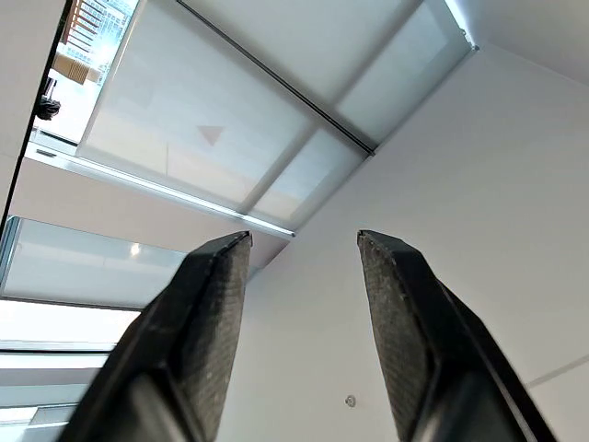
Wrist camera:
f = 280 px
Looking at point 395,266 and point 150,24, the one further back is point 150,24.
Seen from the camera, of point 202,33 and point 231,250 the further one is point 202,33.
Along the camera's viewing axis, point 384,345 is 2.9 in out.
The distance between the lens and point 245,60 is 45.4 in.
